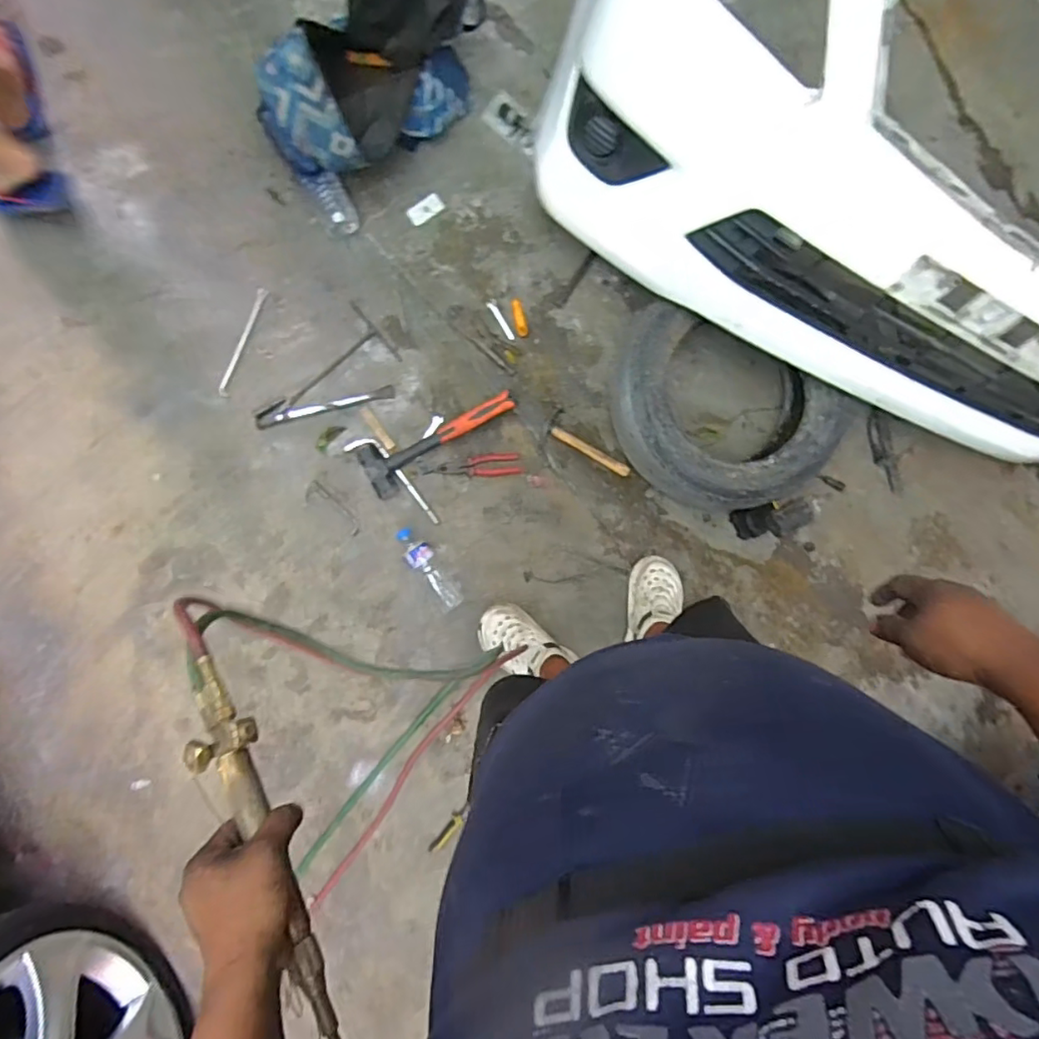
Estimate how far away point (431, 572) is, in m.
1.328
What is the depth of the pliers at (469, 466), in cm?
139.9
